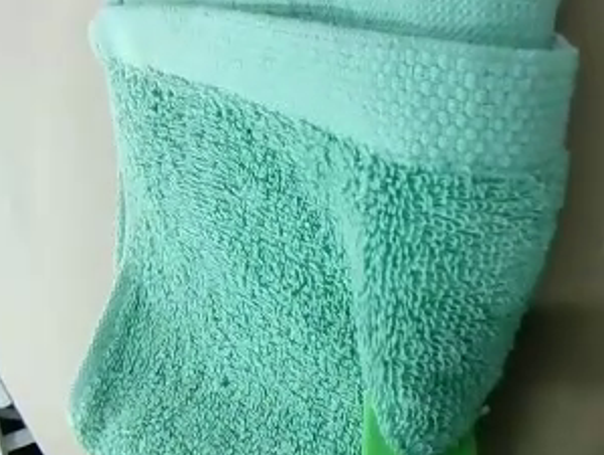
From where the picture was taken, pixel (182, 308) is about 9 in away.
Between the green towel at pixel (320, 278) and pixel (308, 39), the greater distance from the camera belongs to the green towel at pixel (320, 278).
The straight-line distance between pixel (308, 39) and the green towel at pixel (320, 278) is 2 in.
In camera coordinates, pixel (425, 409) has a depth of 5 in.
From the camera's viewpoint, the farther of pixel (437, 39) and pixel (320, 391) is pixel (320, 391).
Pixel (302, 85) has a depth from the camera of 6 in.
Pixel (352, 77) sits 5 in from the camera.
